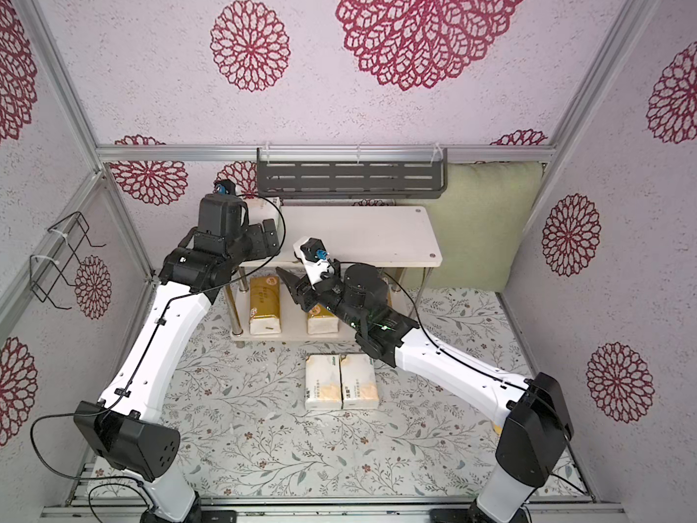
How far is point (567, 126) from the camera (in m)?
0.892
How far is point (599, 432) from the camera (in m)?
0.844
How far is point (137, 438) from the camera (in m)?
0.418
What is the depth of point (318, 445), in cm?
87.3
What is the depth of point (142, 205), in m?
1.079
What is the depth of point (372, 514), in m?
0.786
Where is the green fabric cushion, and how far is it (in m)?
(475, 225), 1.001 m
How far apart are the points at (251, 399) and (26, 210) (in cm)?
64.3
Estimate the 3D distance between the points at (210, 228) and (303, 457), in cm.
58.4
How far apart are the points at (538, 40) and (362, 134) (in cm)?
40.7
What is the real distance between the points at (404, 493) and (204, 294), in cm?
63.3
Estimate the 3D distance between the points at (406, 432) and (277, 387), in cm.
34.3
